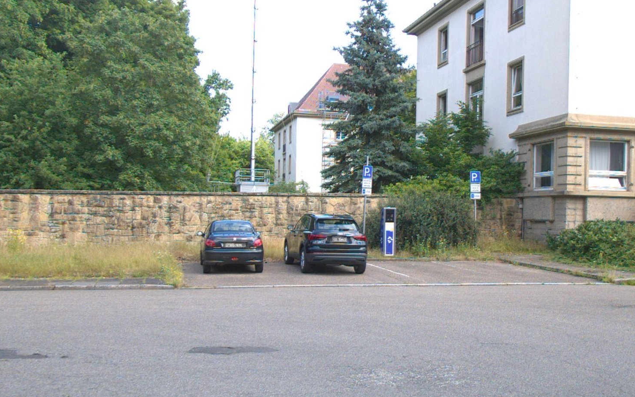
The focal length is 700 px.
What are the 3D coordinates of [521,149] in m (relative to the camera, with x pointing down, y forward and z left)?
(-2.01, 29.46, -8.71)

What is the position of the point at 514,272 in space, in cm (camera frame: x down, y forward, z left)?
(203, 1980, -568)

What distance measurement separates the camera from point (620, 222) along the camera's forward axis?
22.9m

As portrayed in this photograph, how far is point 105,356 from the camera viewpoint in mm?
7206

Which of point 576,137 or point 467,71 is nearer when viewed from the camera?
point 576,137

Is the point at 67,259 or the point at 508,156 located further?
the point at 508,156

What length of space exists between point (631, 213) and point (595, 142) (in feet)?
9.69

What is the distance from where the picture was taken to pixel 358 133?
99.3 feet

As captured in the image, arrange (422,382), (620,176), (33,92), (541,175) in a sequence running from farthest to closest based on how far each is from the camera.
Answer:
(33,92), (541,175), (620,176), (422,382)

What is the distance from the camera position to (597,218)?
82.3 ft

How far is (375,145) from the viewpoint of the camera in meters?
29.7

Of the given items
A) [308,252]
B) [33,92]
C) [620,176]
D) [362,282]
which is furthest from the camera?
[33,92]

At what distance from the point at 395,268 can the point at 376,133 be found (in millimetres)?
10670

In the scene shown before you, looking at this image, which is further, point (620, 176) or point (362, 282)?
point (620, 176)

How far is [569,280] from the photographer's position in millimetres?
18139

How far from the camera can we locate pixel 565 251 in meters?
23.6

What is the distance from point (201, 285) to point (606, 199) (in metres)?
16.8

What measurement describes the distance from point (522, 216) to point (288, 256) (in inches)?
469

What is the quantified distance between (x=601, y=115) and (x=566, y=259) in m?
6.52

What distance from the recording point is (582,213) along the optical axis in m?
26.0

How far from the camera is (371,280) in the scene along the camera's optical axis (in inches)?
694

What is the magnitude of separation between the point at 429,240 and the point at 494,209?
5.17 meters

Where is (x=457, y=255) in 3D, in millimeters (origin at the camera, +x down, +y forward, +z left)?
(1931, 24530, -4966)
